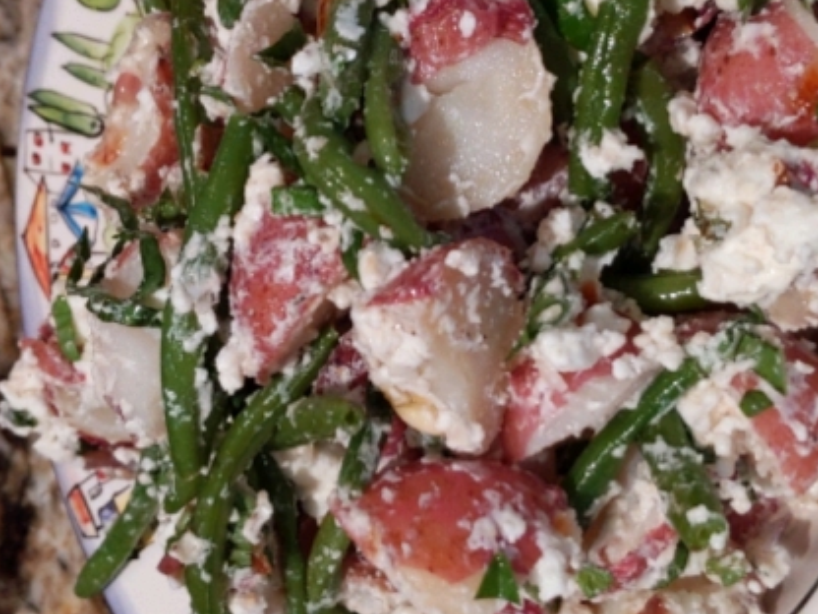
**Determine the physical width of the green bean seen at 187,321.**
6 mm

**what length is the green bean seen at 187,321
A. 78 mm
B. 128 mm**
A

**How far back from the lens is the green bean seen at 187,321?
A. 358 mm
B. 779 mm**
A

